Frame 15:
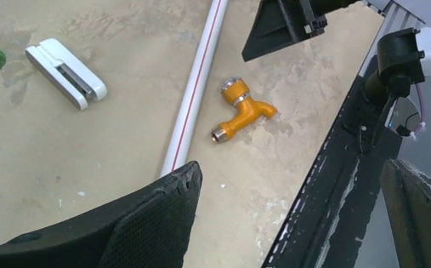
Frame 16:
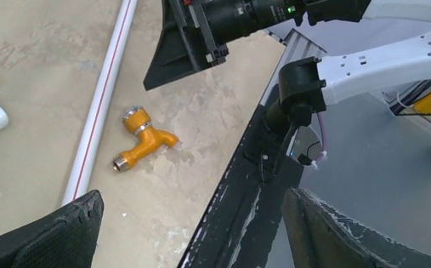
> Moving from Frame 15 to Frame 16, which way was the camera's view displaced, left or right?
right
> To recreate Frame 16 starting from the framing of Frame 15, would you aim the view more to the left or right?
right
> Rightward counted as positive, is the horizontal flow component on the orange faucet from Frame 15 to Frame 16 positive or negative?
negative
